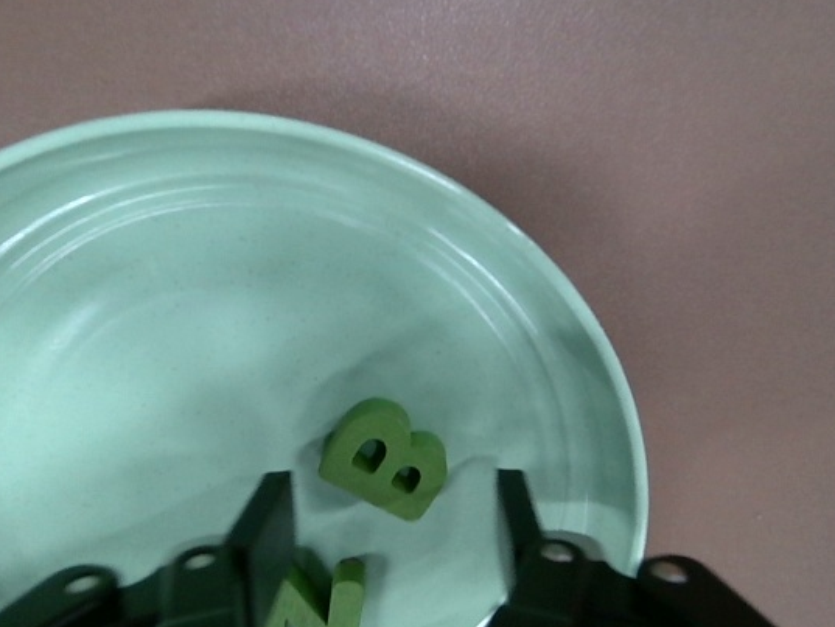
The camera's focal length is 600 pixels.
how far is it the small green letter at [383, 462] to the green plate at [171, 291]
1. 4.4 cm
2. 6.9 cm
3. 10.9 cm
2. 6.9 cm
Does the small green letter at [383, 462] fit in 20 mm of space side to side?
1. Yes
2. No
2. No
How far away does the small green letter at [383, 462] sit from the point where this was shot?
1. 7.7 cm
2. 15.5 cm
2. 15.5 cm
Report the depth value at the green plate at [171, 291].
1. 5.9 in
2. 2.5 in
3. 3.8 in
1. 5.9 in
